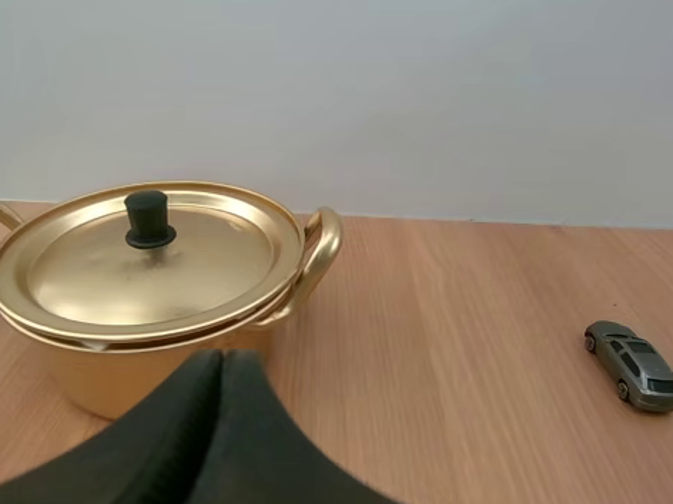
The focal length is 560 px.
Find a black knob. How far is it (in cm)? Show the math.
Pixel: (151, 231)
Endpoints: (149, 191), (151, 248)
Span in pixels = sqrt((151 - 149)**2 + (248 - 191)**2) = 57 px
Physical span ~ 3.0 cm
Depth = focal length * physical span / span in pixels = 560 * 3.0 / 57 = 29.5 cm
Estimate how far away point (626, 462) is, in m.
0.27
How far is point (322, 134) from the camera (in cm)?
46.6
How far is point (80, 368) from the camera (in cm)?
25.6
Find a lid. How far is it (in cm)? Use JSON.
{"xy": [177, 262], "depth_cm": 28.5}
